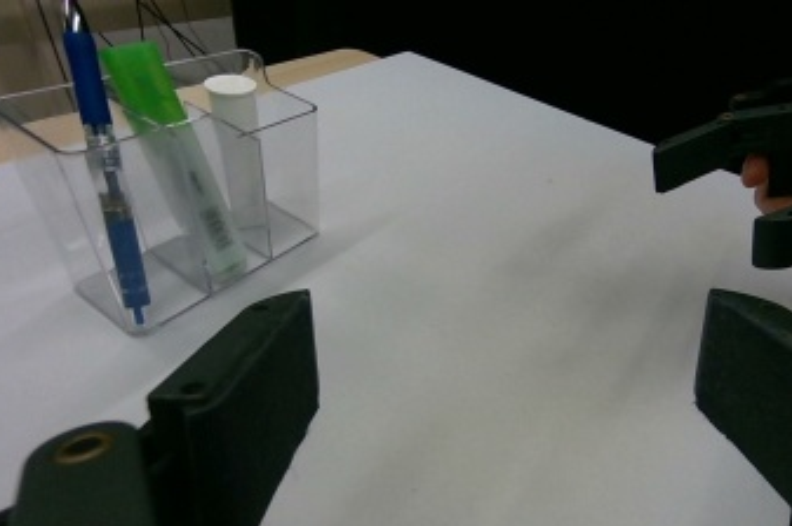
[request] Judging by the image, how wide do you think the green highlighter @ <132, 59> is? Reply in plain English.
[reply] Roughly 0.021 m.
[request] Roughly how long would you say the green highlighter @ <132, 59> is? Reply in plain English.
[reply] Around 0.122 m long.
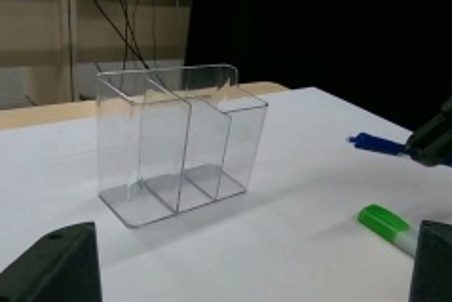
[request] Judging by the image, how wide do you think the organizer is? Reply in plain English.
[reply] Roughly 0.133 m.
